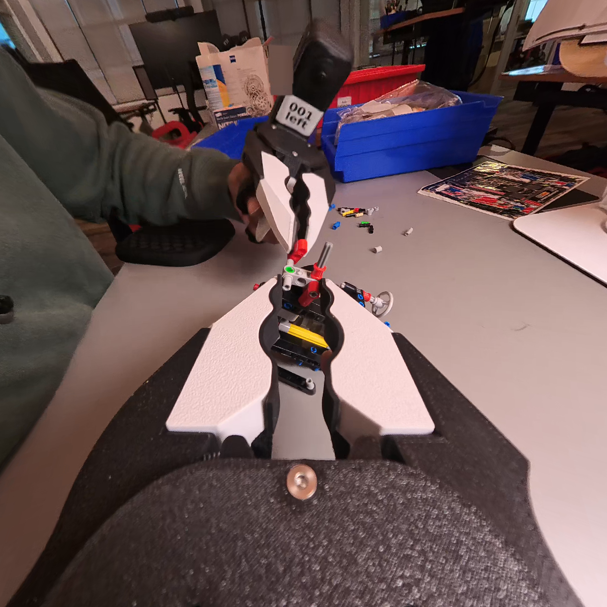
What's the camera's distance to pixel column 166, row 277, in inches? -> 13.8 in, roughly.
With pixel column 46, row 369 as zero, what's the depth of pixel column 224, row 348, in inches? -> My estimate is -5.5 in.
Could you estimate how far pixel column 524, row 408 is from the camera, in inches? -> It's about 6.8 in away.
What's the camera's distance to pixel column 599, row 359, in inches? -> 7.5 in, roughly.
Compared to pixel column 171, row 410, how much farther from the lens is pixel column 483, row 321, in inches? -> Just about 6.4 in.
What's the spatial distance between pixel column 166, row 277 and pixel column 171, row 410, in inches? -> Around 13.0 in, point to point.
